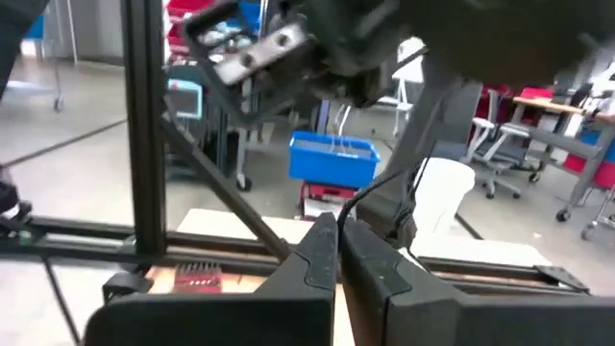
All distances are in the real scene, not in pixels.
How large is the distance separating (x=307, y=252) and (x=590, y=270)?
9.297 ft

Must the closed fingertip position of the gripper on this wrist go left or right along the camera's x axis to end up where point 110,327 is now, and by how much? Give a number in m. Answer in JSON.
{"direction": "left", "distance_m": 0.033}

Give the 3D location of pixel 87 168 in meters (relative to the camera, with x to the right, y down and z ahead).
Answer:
(-1.726, -0.046, 2.403)

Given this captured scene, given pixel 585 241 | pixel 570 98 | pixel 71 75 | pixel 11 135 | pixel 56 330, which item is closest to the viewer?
pixel 56 330

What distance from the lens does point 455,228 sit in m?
2.409

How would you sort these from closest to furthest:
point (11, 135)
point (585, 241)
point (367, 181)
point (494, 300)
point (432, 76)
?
point (494, 300)
point (432, 76)
point (367, 181)
point (585, 241)
point (11, 135)

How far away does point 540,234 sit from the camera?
8.155 feet

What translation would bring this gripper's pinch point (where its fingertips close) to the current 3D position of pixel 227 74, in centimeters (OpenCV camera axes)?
(-4.9, -6.5, 3.6)

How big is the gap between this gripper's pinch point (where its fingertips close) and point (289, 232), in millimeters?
522

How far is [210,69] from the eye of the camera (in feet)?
0.466

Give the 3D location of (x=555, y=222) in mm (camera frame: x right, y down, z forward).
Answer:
(2195, 426, 2735)

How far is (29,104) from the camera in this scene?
146.04 inches

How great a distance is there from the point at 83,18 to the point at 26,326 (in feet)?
14.908

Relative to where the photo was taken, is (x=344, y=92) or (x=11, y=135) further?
(x=11, y=135)

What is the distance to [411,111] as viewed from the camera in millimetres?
474

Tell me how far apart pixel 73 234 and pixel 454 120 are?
2.729 metres

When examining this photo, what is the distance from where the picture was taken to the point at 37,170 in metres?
2.267

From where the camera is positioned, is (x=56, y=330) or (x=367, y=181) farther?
(x=367, y=181)

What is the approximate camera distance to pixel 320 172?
1920mm

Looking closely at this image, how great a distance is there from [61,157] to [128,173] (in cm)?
64.9

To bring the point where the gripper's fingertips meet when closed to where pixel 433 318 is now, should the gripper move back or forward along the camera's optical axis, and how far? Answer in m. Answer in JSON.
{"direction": "back", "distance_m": 0.066}

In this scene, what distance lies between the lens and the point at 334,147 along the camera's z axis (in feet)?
6.624

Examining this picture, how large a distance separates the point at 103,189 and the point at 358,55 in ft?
8.109

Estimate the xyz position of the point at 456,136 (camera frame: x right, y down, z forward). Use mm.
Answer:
(1265, -321, 2648)

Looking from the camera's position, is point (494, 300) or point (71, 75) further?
point (71, 75)

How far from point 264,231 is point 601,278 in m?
2.573

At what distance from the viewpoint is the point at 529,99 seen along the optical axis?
11.048 feet
